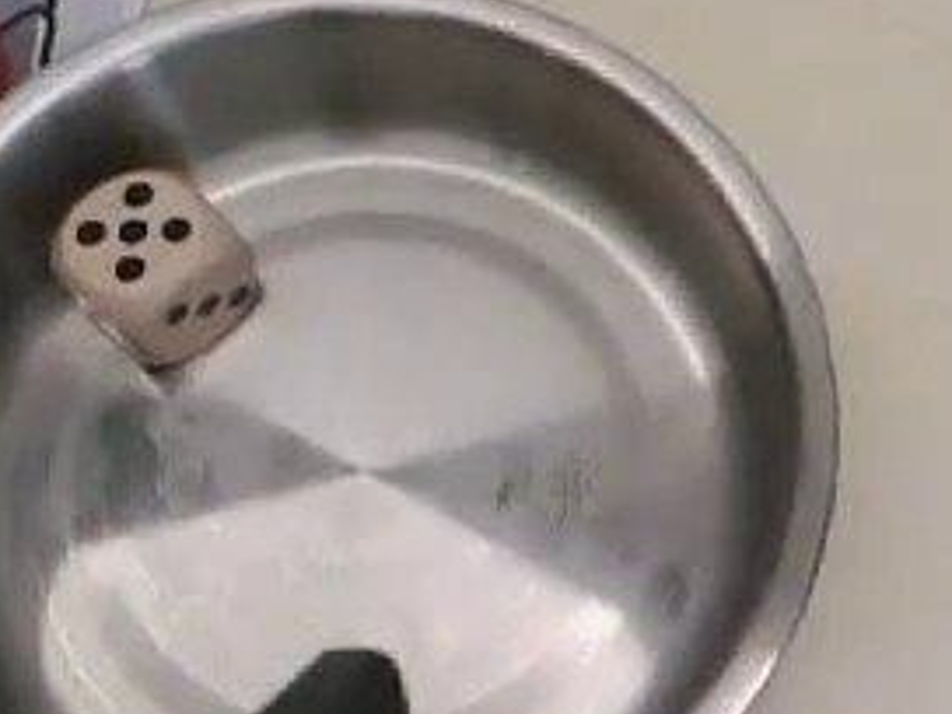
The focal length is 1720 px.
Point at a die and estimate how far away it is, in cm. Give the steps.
Position in the image: (155, 264)
Edge pixels: (85, 195), (226, 336)
Apparent size = sqrt((226 - 85)^2 + (336 - 195)^2) = 199 px
Physical size: about 3.9 cm
Depth = focal length * physical size / apparent size = 1720 * 3.9 / 199 = 33.7 cm
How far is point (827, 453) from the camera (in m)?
0.310
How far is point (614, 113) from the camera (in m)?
0.339
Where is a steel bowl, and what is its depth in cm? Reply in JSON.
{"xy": [694, 250], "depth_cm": 34.5}
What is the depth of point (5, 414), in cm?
34.1
